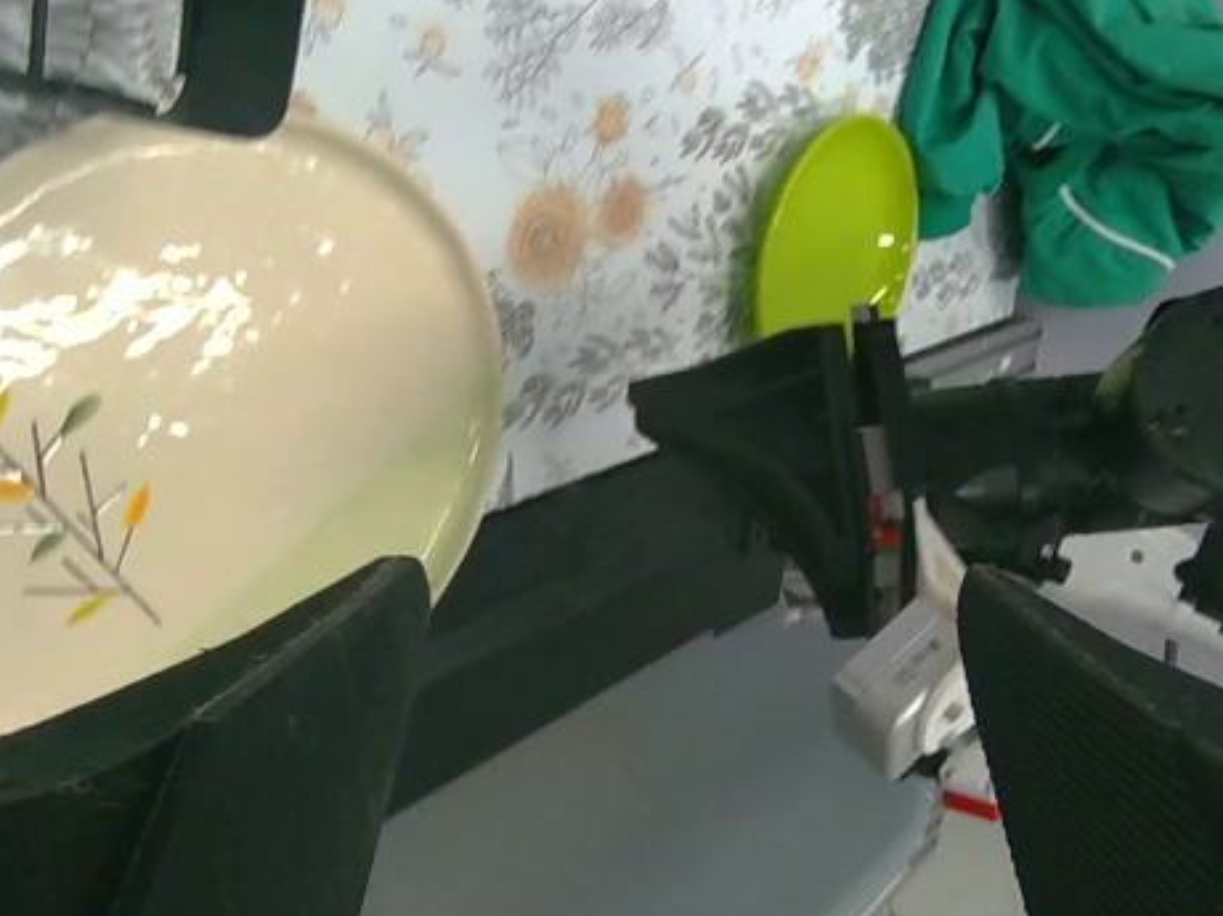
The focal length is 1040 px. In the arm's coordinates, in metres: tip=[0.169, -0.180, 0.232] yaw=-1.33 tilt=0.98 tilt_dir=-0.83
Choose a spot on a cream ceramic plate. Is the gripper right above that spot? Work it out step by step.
Cream ceramic plate: at (187, 370)
Spot straight below the gripper: (27, 284)
Error right in the image ≈ 0.036 m
Error up in the image ≈ -0.036 m
Image right, in the arm's axes = (cos(yaw), sin(yaw)) = (cos(-1.33), sin(-1.33)) = (0.238, -0.971)
Image up, in the arm's axes = (-sin(yaw), cos(yaw)) = (0.971, 0.238)
Move = error right × image right + error up × image up = 0.036 × (0.238, -0.971) + (-0.036) × (0.971, 0.238) = (-0.026, -0.044) m
Goal = tip + move = (0.169, -0.180) + (-0.026, -0.044) = (0.143, -0.224) m
Distance to move = √((-0.026)² + (-0.044)²) = 0.051 m
Lined up (within 0.02 m)? 0.051 ≥ 0.02, so no
